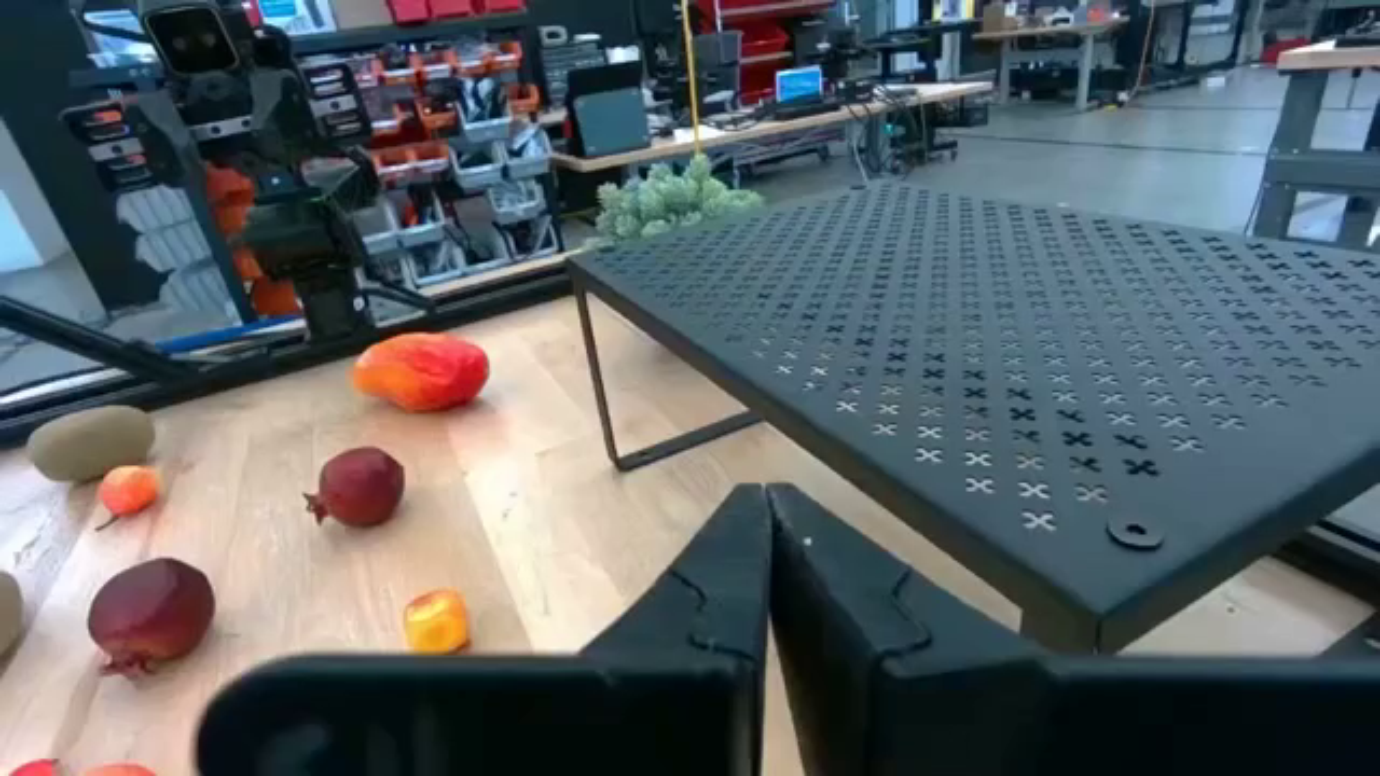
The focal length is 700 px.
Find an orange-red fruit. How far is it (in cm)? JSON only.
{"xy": [423, 369], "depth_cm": 53.2}
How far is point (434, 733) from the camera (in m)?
0.036
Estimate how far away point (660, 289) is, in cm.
31.4
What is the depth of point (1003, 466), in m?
0.164
